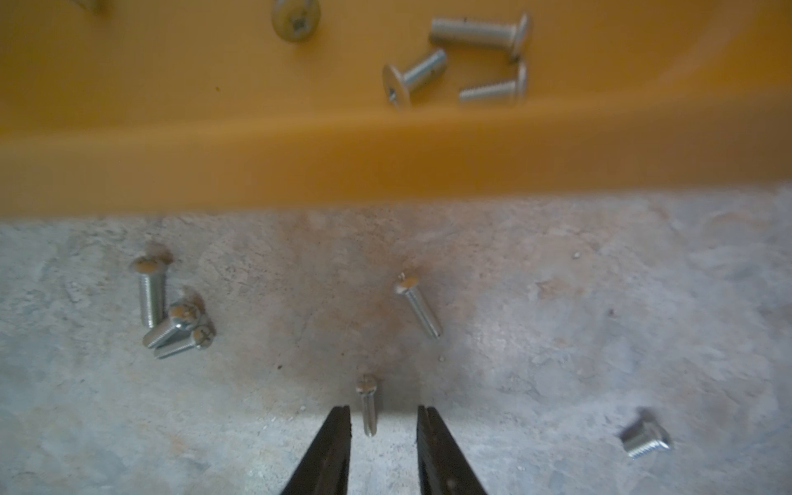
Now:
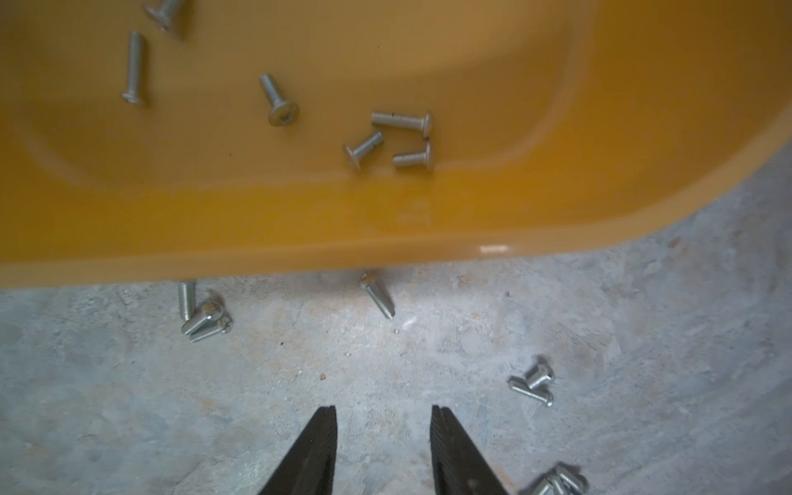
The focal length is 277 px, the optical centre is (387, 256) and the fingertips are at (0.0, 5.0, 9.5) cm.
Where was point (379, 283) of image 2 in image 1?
[422, 288]
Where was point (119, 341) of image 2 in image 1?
[64, 351]
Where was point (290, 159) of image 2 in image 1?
[304, 95]
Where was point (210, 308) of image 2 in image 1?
[182, 313]
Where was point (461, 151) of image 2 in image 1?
[563, 85]
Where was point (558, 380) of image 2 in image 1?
[675, 443]
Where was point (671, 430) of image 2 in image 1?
out of view
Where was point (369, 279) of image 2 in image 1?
[409, 281]
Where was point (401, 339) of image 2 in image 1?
[448, 371]
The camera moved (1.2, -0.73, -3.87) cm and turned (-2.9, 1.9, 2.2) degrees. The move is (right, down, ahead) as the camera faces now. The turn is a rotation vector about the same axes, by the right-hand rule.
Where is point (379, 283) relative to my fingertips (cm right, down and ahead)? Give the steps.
Match in image 1: (422, 288)
Lens distortion: small
Without the rotation = (422, 288) rotated by (2.9, -1.9, -2.2) degrees = (413, 273)
Disparity in x = 413 - 379 = 34 px
Pixels from centre = 413 - 387 = 26 px
Depth = (focal length * move right - pixels from centre * move ahead) / disparity = (277 * 1.2 - 26 * (-3.87)) / 34 = (332.4 - (-100.62)) / 34 = 433.02 / 34 = 12.7 cm
Right of the camera = (x - centre x) * depth / focal length = (379 - 387) * 12.7 / 277 = -0.4 cm
Down from the camera = (y - centre y) * depth / focal length = (283 - 256) * 12.7 / 277 = 1.2 cm
From the fingertips = (right, down, depth) - fingertips = (-0.4, 1.2, 12.7) - (0.0, 5.0, 9.5) = (-0.4, -3.8, 3.2) cm
Would closing now pinch that exact spot? no
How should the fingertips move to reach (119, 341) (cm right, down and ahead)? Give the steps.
Match in image 1: (64, 351)
Lens distortion: small
Without the rotation = (64, 351) rotated by (2.9, -1.9, -2.2) degrees = (51, 352)
Disparity in x = 51 - 119 = -68 px
Pixels from centre = 51 - 387 = -336 px
Depth = (focal length * move right - pixels from centre * move ahead) / disparity = (277 * 1.2 - (-336) * (-3.87)) / (-68) = (332.4 - 1300.32) / (-68) = -967.92 / (-68) = 14.2 cm
Right of the camera ~ -13.7 cm
Down from the camera ~ 4.0 cm
From the fingertips = (right, down, depth) - fingertips = (-13.7, 4.0, 14.2) - (0.0, 5.0, 9.5) = (-13.7, -1.0, 4.7) cm
Would closing now pinch that exact spot? no
